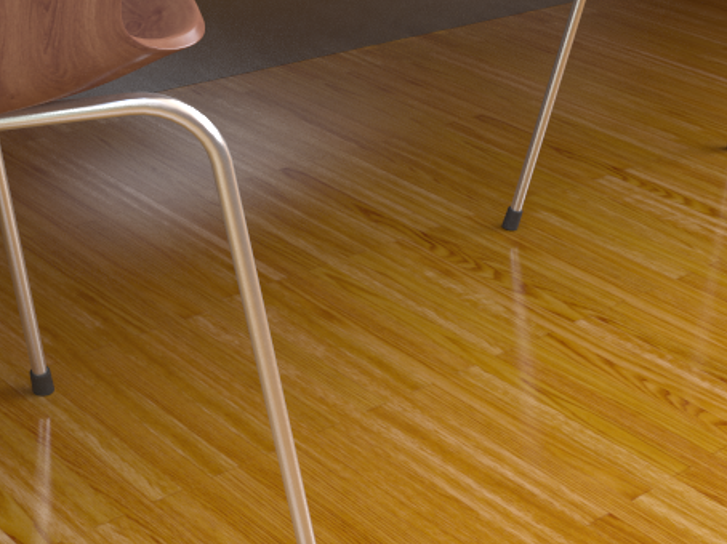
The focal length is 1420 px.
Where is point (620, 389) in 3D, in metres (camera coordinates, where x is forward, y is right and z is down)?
(1.23, 0.23, 0.10)

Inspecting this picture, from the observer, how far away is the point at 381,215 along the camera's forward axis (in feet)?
5.07

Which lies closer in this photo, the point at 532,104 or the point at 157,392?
the point at 157,392

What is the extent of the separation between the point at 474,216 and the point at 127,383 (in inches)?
19.6

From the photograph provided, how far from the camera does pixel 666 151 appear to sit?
5.78 feet

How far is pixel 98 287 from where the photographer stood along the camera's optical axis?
1.37 m

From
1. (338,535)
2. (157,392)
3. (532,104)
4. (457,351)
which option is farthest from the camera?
(532,104)

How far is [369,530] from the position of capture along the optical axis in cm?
103

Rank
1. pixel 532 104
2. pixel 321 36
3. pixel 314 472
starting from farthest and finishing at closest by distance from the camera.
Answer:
pixel 321 36
pixel 532 104
pixel 314 472

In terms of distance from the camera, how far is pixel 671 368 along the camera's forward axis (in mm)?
1270

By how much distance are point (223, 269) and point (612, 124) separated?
657 millimetres

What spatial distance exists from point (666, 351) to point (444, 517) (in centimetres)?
35

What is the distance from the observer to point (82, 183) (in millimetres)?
1588

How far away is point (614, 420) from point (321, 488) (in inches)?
10.6

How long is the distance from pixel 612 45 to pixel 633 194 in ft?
1.90

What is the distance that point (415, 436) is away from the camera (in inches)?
45.4

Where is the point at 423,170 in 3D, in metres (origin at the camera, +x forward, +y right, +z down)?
(1.67, 0.07, -0.12)

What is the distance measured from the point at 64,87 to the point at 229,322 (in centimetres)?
60

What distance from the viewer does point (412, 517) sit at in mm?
1051

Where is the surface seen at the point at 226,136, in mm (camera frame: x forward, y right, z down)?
(1736, -165, -163)

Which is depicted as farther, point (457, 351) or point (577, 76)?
point (577, 76)

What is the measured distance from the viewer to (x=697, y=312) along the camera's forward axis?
1370 millimetres
